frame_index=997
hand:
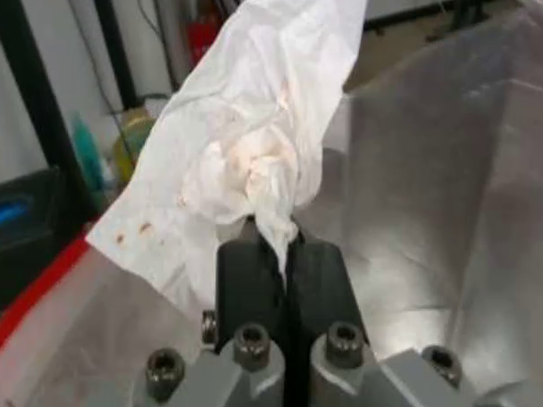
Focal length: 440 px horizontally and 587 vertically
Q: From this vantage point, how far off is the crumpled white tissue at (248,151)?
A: 13.0cm
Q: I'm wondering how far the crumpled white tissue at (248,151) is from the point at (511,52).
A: 20.6cm
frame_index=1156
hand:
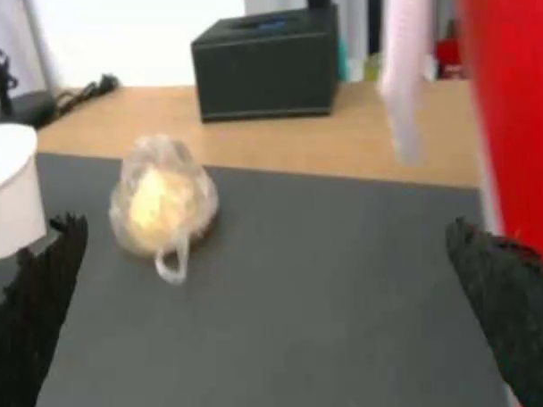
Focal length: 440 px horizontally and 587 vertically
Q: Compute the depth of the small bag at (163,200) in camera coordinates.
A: 41.4cm
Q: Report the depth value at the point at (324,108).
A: 63.6cm
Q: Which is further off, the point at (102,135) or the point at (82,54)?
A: The point at (82,54)
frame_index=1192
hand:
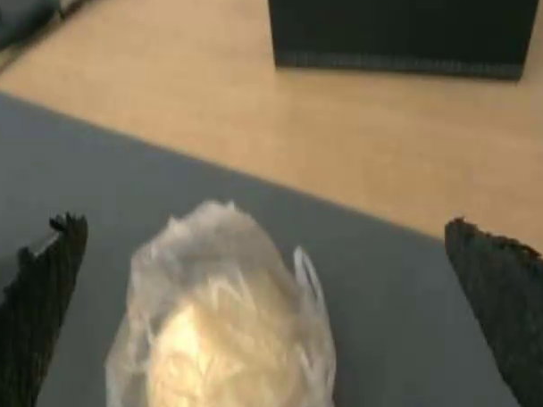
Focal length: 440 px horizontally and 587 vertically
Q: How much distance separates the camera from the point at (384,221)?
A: 28.1cm
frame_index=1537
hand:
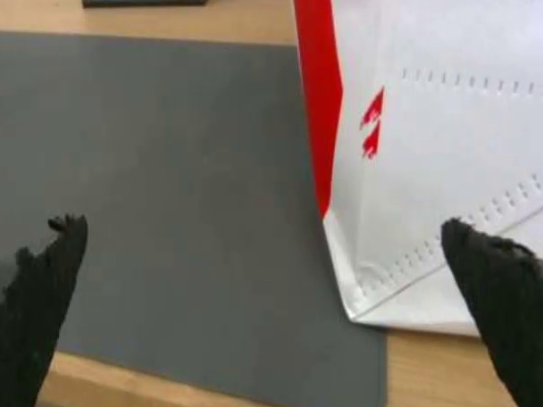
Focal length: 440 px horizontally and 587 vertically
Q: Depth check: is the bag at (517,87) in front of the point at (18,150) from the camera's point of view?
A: Yes
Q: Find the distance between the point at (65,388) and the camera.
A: 21.3cm
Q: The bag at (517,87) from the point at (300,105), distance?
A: 25.7cm
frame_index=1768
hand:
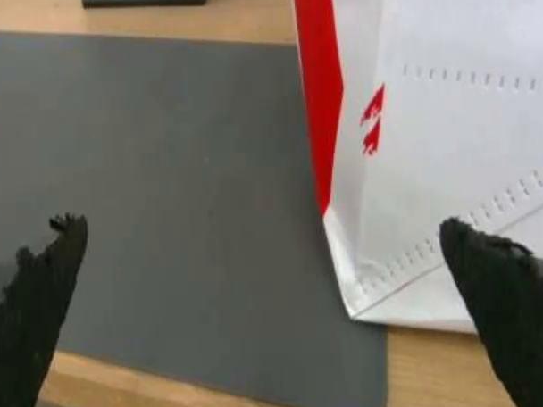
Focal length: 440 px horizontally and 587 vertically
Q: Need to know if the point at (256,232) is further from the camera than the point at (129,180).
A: No
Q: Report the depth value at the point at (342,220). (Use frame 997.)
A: 28.4cm
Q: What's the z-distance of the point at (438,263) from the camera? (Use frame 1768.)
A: 20.9cm
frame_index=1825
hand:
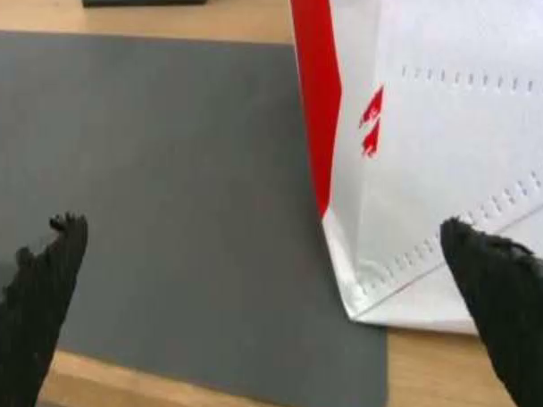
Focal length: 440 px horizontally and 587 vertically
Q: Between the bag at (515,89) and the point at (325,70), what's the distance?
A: 7.9cm
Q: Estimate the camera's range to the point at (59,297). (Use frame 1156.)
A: 10.2cm
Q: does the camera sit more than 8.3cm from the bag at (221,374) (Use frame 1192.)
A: Yes
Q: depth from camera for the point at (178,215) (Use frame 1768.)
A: 29.7cm
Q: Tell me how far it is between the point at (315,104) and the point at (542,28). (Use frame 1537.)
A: 9.8cm
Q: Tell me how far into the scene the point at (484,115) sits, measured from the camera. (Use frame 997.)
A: 27.8cm
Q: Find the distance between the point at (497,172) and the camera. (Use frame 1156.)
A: 16.9cm
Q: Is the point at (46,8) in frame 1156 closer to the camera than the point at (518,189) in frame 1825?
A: No
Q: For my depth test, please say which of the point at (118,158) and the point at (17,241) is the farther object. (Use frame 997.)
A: The point at (118,158)
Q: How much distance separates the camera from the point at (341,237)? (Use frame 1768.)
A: 23.2cm
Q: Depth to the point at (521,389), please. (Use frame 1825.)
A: 10.1cm
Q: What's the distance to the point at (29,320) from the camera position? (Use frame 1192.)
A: 9.0cm
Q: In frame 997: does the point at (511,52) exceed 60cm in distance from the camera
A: No
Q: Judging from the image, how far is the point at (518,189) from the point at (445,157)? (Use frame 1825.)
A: 3.0cm
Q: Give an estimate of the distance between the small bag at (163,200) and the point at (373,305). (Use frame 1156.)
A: 20.5cm
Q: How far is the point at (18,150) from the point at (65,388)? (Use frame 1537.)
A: 21.9cm
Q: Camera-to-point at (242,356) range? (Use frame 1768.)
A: 21.7cm
